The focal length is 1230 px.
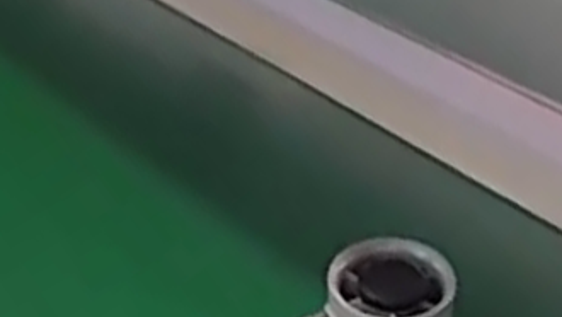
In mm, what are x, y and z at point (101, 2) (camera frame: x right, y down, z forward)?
(-177, -154, 1210)

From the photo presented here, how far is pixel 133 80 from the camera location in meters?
1.301

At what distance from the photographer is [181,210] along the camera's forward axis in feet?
4.683

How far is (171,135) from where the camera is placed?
134.9cm

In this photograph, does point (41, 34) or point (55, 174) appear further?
point (55, 174)

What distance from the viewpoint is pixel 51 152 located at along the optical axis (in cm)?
137.0

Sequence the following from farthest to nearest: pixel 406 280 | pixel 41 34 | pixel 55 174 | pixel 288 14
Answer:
pixel 55 174 > pixel 41 34 > pixel 288 14 > pixel 406 280

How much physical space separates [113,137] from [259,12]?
459 millimetres

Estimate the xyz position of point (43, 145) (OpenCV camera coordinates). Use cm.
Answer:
(-26.5, -1.4, 136.8)

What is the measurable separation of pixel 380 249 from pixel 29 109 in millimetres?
836

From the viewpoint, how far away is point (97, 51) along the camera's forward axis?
127.3 cm

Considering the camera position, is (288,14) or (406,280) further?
(288,14)

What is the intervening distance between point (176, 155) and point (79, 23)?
0.700 feet

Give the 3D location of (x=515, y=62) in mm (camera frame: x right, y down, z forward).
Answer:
(354, -145, 1872)

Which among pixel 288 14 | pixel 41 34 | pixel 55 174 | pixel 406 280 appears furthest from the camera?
pixel 55 174

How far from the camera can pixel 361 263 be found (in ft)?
1.867

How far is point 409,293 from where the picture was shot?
557mm

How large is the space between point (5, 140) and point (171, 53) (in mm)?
225

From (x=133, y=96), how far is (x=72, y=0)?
15.4 centimetres

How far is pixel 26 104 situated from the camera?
52.58 inches

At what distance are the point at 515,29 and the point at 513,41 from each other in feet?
0.082

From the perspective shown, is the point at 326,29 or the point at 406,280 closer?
the point at 406,280

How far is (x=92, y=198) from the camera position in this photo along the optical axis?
1.391 metres
